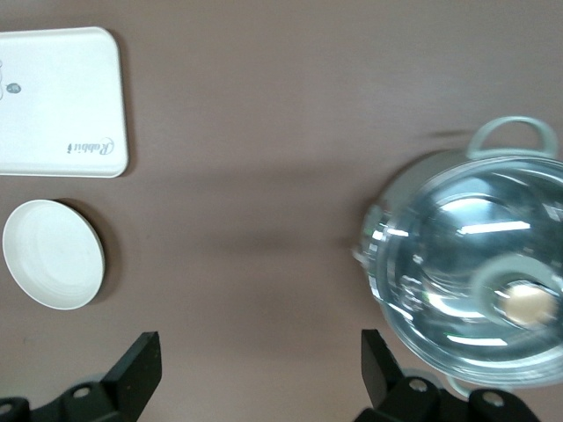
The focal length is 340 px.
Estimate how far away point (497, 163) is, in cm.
32.9
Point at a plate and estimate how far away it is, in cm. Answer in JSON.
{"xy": [53, 255], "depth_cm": 60.8}
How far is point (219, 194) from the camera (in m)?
0.520
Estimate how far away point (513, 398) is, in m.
0.094
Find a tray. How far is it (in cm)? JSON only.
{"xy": [57, 100], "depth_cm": 53.9}
